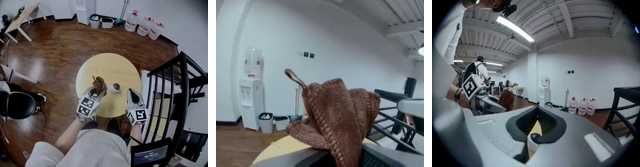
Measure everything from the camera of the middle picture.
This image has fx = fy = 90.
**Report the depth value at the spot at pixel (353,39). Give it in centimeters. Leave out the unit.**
197.5

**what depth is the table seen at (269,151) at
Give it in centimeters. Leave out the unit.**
28.8

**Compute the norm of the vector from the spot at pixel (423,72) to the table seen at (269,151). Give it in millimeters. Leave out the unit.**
6363

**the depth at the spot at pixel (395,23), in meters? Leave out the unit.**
1.805

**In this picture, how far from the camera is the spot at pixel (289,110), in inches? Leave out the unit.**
70.2

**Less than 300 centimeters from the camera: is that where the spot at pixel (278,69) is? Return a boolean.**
True

